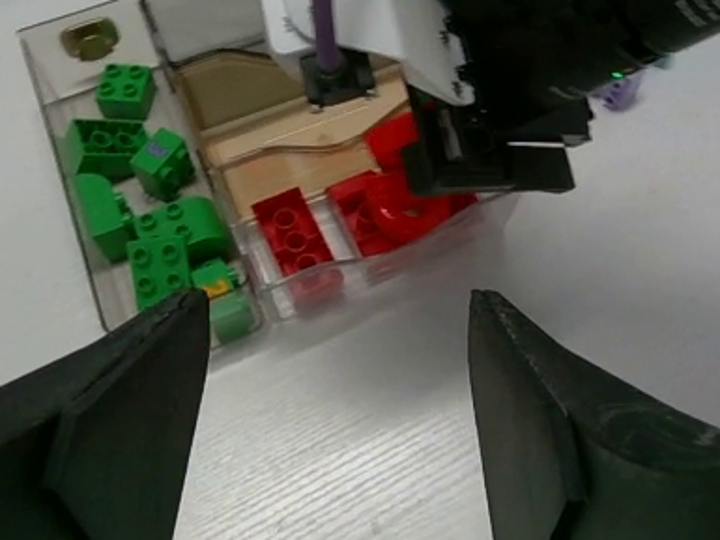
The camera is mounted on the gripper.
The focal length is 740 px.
**For this photo, is point x=367, y=496 or point x=670, y=85 closer to the camera?**
point x=367, y=496

**What depth would a depth sensor at the camera report for point x=354, y=189 in meters? Round it.**
0.43 m

**Which one is more distant from the lens: point x=666, y=215 or point x=662, y=440?**
point x=666, y=215

**Tell me the distance from the camera to point x=94, y=107. Answer in meters. Round it.**
0.50 m

**Report the depth value at point x=558, y=497. Answer in meters. Round it.**
0.08 m

**Q: distance between point x=354, y=189 and point x=558, y=497 in meters? Round it.**
0.36 m

